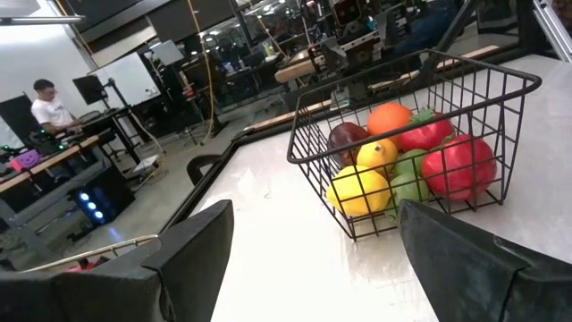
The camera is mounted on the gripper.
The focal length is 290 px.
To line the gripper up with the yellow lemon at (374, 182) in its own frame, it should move 7.5 centimeters to the right and 6.3 centimeters down.
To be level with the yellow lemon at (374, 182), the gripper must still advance 17.3 centimeters.
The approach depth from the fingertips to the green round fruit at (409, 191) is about 17.8 centimeters.
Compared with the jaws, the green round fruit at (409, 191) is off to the right.
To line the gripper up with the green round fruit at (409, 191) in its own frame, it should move 11.6 centimeters to the right and 7.6 centimeters down.
